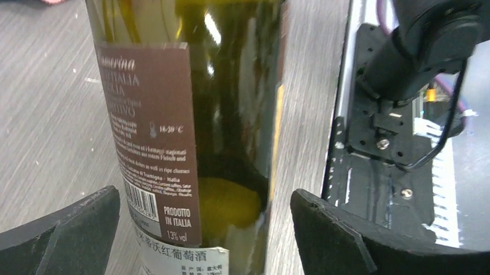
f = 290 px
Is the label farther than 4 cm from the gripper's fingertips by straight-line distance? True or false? True.
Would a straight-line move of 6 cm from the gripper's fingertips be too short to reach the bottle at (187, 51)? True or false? True.
